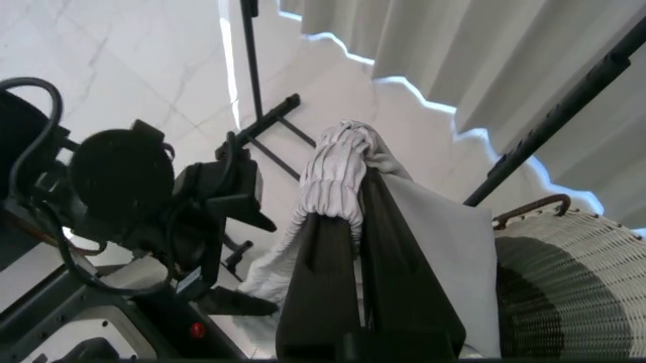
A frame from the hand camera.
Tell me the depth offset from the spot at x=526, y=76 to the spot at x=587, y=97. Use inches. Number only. -22.5
